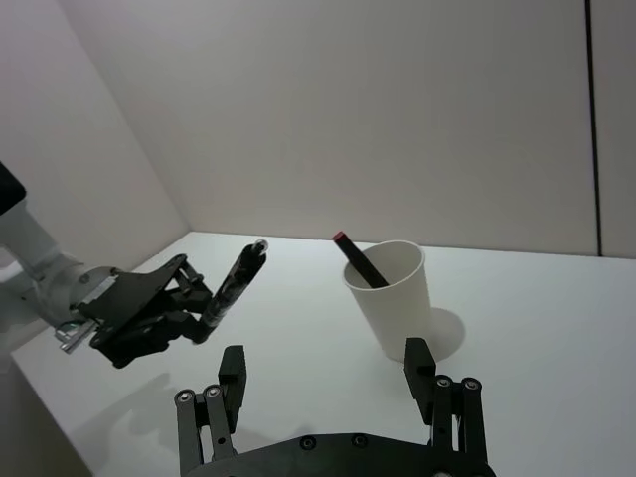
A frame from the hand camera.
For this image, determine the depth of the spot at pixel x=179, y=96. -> Looks like 0.752 m.
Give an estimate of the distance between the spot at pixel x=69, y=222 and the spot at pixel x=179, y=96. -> About 0.370 m apart.
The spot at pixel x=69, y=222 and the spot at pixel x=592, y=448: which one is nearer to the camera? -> The spot at pixel x=592, y=448 is closer.
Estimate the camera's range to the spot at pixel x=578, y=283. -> Roughly 0.440 m from the viewpoint.
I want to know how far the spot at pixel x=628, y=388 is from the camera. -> Maybe 0.340 m.
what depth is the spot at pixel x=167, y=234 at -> Its depth is about 1.008 m.
